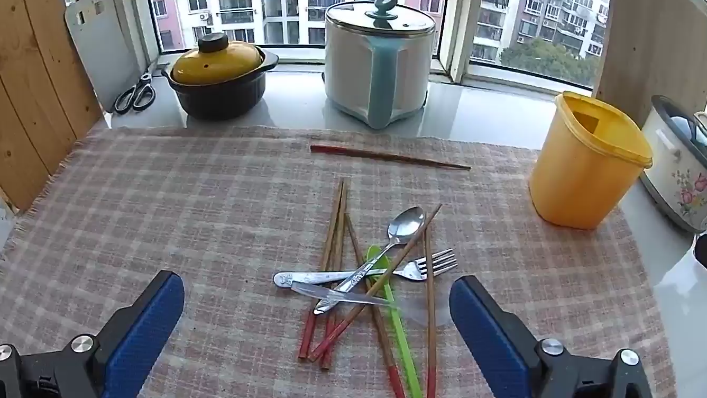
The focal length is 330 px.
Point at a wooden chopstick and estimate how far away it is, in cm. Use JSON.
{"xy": [333, 149], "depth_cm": 43.3}
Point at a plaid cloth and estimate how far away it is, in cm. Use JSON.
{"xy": [225, 209], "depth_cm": 37.0}
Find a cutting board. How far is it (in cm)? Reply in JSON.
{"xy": [107, 58], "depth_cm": 52.4}
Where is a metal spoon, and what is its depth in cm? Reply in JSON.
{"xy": [407, 223], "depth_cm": 34.0}
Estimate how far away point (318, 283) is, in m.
0.295
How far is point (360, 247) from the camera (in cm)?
33.0
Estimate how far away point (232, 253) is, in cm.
32.7
